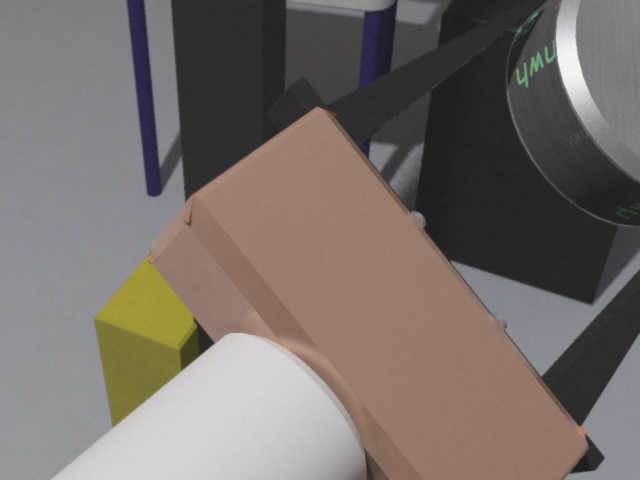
[request] Find the distance between the spot at <395, 419> and the camera. [millimetres]
[reply] 222 millimeters
[request] For this image, determine the depth of the spot at <537, 177>. [millimetres]
[reply] 1491 millimeters
[request] What's the camera depth reading for the spot at <480, 166> (millimetres)?
[reply] 1523 millimeters
